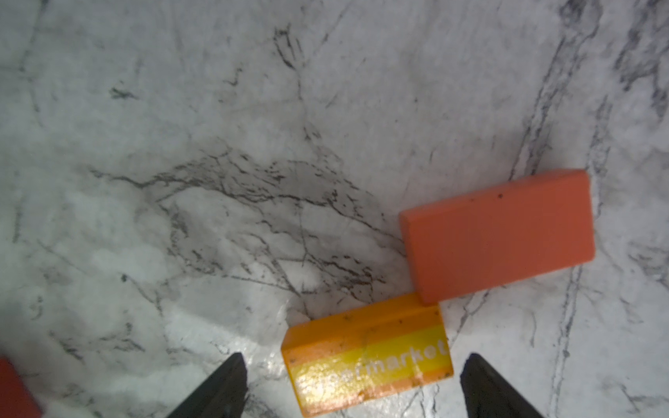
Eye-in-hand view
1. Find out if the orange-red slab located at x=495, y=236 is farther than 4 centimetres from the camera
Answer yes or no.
Yes.
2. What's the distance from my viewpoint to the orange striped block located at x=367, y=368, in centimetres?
Somewhere near 9.2 centimetres.
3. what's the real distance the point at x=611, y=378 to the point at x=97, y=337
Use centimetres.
I'd say 21.6 centimetres.
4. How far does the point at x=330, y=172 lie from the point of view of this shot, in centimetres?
Approximately 9.7 centimetres.
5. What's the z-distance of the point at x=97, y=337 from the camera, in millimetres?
110 millimetres.
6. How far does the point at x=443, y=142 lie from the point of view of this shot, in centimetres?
The point at x=443, y=142 sits about 9.3 centimetres away.
